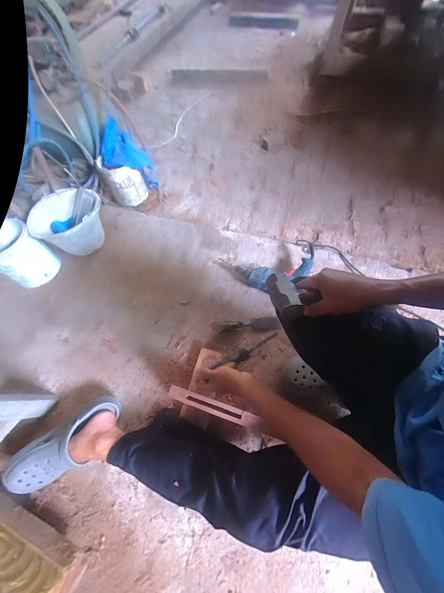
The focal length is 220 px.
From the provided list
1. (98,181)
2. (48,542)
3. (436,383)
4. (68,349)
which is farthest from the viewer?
(98,181)

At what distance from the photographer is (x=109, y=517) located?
557mm

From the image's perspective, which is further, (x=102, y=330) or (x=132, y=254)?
(x=132, y=254)

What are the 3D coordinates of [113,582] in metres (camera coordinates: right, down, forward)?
(-0.245, 0.646, 0.505)

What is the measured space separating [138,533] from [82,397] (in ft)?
1.24

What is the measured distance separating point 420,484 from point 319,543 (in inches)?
7.35

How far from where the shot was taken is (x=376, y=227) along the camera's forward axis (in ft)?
3.32

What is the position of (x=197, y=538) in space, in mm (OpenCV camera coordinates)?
(-57, 572, 529)

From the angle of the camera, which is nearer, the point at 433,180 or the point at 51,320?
the point at 51,320

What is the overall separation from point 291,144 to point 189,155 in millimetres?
593

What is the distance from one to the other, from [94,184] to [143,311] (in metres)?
0.84

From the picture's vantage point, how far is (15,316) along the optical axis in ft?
2.74

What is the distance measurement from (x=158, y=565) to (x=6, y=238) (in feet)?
3.70

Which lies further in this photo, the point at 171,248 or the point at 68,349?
the point at 171,248

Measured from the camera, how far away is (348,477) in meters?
0.30

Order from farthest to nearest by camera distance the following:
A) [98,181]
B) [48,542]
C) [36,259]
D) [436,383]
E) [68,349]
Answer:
[98,181] > [36,259] > [68,349] > [48,542] > [436,383]

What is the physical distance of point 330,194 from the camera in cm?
113.7

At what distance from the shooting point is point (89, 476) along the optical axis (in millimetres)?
600

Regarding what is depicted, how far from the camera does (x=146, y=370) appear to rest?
0.72 metres

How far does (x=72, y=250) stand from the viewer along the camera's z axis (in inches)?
34.91

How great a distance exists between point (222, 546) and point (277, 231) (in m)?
1.04

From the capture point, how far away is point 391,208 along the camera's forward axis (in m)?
1.07

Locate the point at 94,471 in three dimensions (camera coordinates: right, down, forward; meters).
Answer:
(-0.344, 0.472, 0.606)
